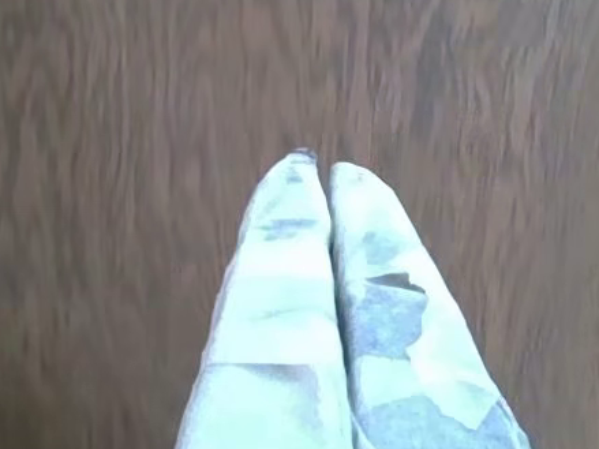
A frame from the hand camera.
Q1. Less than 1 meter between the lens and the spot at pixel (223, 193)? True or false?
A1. True

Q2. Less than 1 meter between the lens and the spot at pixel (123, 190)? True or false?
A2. True

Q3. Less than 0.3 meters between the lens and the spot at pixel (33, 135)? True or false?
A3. False

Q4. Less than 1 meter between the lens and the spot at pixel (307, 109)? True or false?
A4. True

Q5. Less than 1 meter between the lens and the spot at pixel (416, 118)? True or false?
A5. True

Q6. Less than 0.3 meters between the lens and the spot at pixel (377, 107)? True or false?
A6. False

